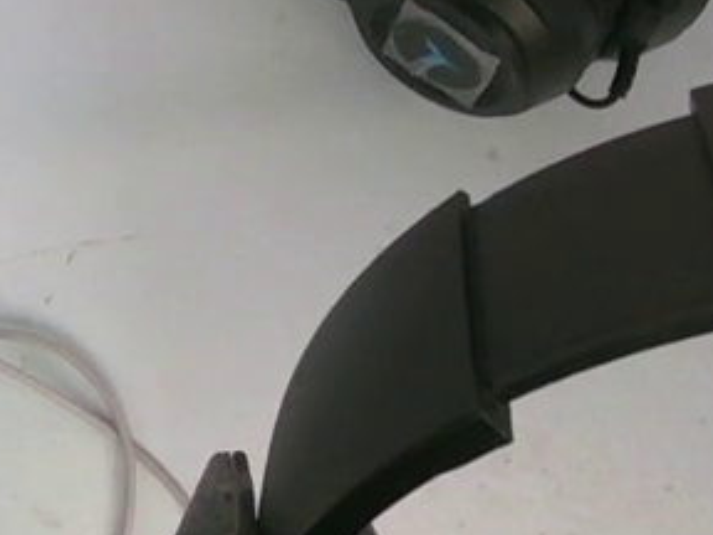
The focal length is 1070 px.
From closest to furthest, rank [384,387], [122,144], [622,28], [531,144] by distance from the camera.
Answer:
1. [384,387]
2. [622,28]
3. [122,144]
4. [531,144]

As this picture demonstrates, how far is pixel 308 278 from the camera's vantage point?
1.432 feet

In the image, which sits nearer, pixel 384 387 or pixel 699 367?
pixel 384 387

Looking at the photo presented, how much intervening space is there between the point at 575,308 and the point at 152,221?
13.94 inches

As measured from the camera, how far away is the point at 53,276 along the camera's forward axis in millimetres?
415

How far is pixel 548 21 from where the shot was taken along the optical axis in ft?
1.224

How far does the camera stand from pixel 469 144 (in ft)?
1.497

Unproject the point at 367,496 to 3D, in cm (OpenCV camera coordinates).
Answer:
(0.1, 2.1, 9.5)

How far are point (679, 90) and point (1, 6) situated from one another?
0.288 m

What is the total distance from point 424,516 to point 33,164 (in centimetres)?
21.2

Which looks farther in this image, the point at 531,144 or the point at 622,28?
the point at 531,144

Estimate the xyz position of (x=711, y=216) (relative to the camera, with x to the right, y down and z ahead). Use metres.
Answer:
(0.028, -0.004, 0.086)

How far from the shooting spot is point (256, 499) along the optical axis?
12.3 centimetres

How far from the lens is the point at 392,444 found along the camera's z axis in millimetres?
92

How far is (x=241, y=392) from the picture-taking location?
42.6 cm

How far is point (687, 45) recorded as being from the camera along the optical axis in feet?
1.580

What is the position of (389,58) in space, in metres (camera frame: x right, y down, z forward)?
(0.012, -0.080, 0.421)

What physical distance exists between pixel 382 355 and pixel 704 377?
40.0 cm

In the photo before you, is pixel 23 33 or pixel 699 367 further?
pixel 699 367

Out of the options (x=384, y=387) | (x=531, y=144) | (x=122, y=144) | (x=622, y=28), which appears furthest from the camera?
(x=531, y=144)

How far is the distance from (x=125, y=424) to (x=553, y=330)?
0.346 meters

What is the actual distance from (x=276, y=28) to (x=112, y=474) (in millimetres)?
192

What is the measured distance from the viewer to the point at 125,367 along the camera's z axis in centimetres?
41.8
